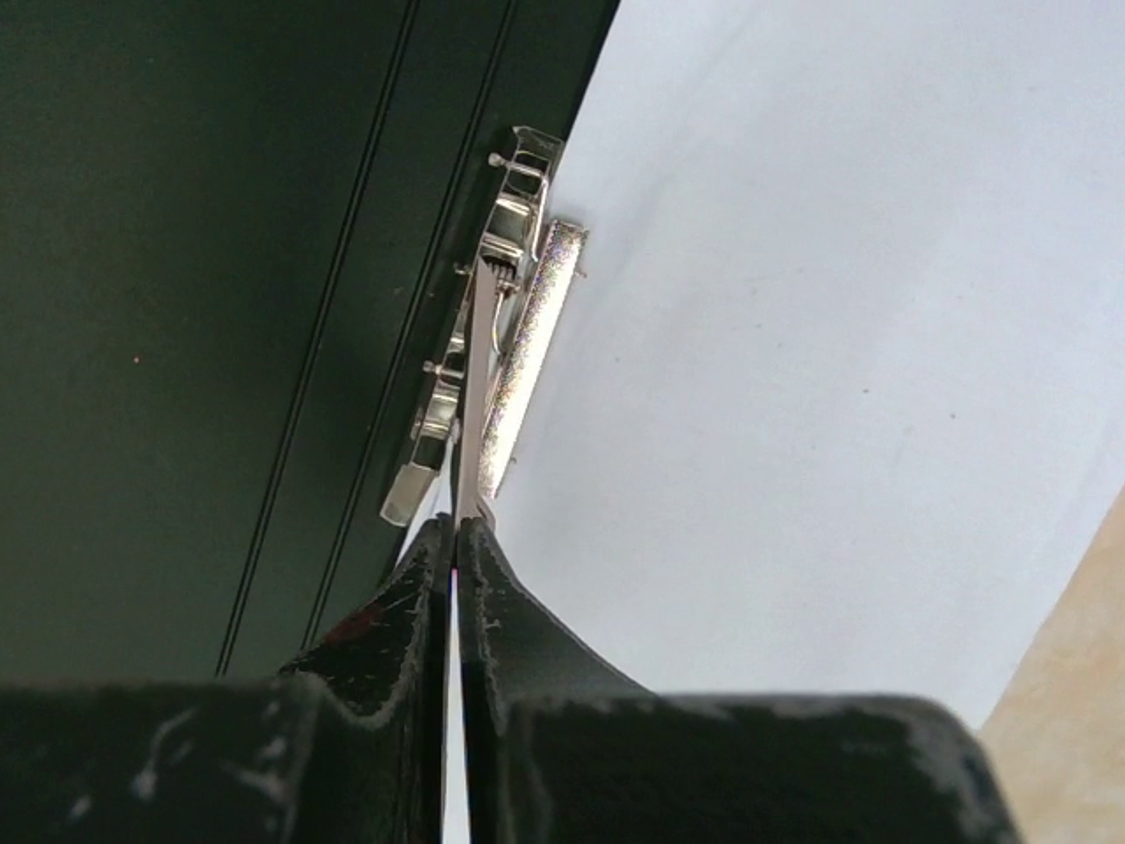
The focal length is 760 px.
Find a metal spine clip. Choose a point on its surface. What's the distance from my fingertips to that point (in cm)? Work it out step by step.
Where the fingertips would meet: at (456, 532), depth ≈ 14.9 cm
Metal spine clip: at (521, 271), depth ≈ 17.9 cm
Forward = object depth − fingertip depth = 17.9 − 14.9 = 3.0 cm
Right of the fingertips ≈ 1.4 cm
Down from the fingertips ≈ -5.7 cm
Straight-line distance = √(forward² + right² + down²) = √(3.0² + 1.4² + (-5.7)²) = 6.6 cm
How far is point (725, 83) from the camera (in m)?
0.17
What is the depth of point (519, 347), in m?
0.18
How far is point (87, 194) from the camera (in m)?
0.15
